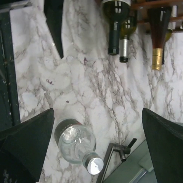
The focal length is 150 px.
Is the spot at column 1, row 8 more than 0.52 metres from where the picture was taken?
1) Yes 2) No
2
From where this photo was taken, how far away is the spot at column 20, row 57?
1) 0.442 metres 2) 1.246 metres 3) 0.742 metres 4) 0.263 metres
1
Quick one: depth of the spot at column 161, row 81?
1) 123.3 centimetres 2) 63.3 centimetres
2
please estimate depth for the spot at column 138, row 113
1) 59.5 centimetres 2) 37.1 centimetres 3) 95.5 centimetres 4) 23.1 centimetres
1
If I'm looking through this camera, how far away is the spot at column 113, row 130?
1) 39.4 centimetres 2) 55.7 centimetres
2
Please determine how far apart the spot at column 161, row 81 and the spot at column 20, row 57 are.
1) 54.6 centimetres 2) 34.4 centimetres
1
